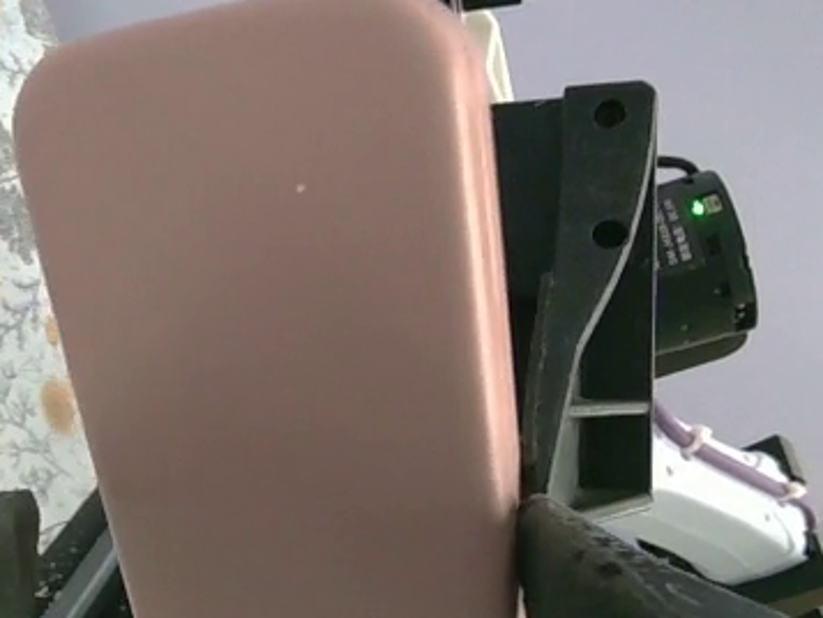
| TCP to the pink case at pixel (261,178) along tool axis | 21 mm |
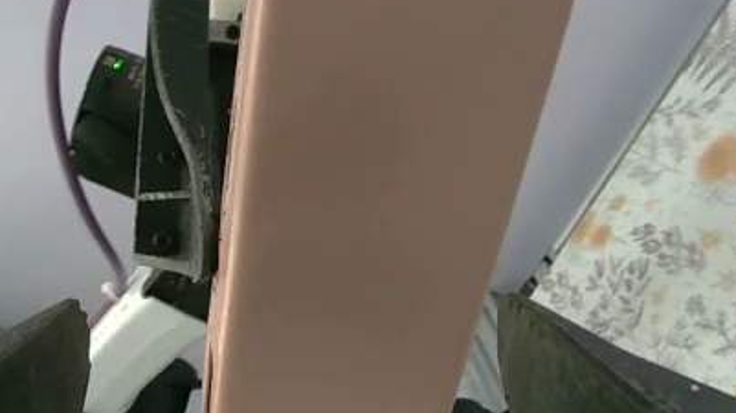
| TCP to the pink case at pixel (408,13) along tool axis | 44 mm |
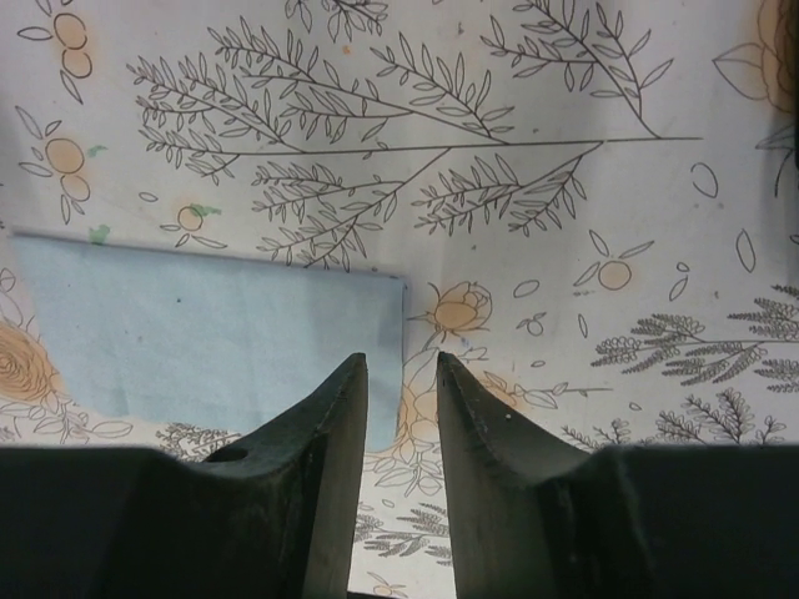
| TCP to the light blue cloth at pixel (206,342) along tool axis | 22 mm |
